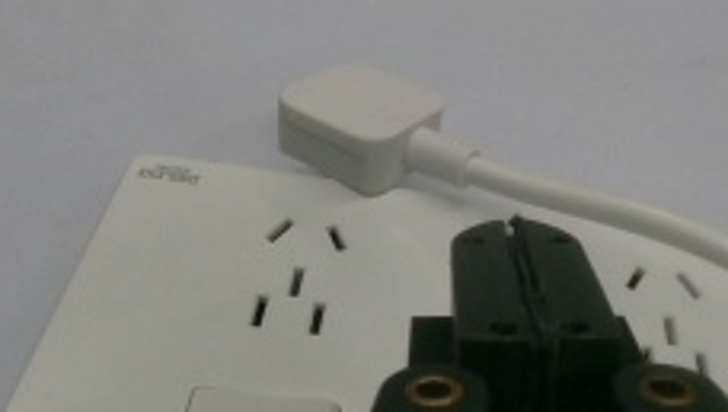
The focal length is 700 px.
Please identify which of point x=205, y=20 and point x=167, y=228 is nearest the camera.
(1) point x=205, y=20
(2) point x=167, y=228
2
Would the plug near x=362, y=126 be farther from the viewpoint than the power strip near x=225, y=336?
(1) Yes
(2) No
1
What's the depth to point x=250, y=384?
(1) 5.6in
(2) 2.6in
1
